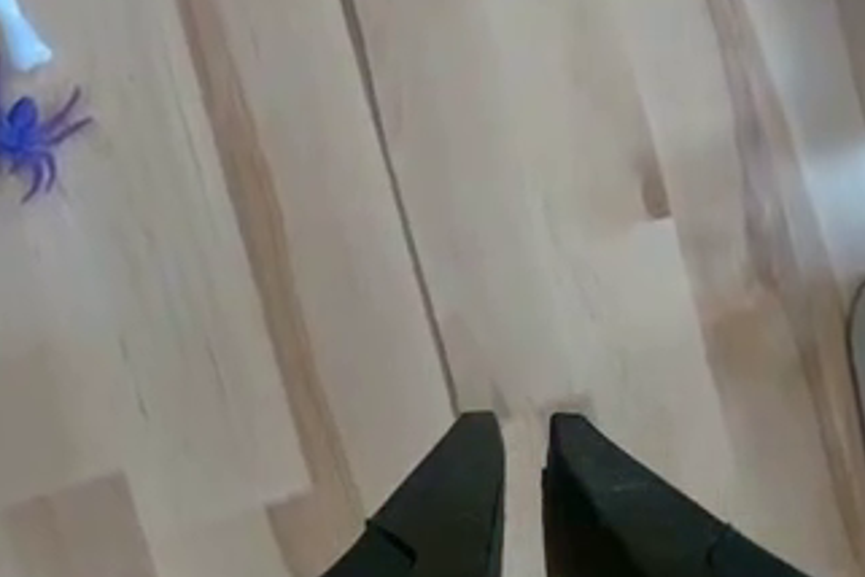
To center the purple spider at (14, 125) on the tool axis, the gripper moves 0.117 meters to the left and 0.025 meters up.
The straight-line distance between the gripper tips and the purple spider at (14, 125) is 0.168 meters.
